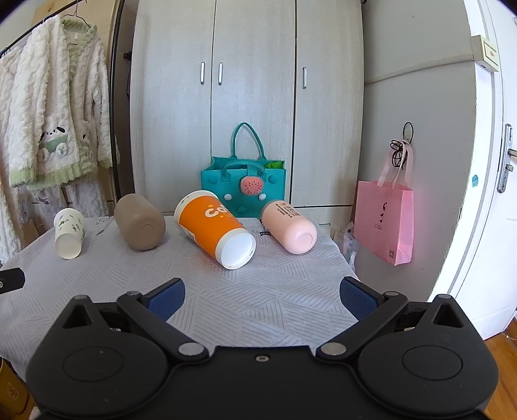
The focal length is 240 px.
Suppose the arm on whichever side of the frame is closer handles the tan cup @ (139, 221). Is that the left-side arm? yes
From the camera's view, is the claim 'the pink cup @ (289, 226) is not left of the tan cup @ (139, 221)' mistaken? no
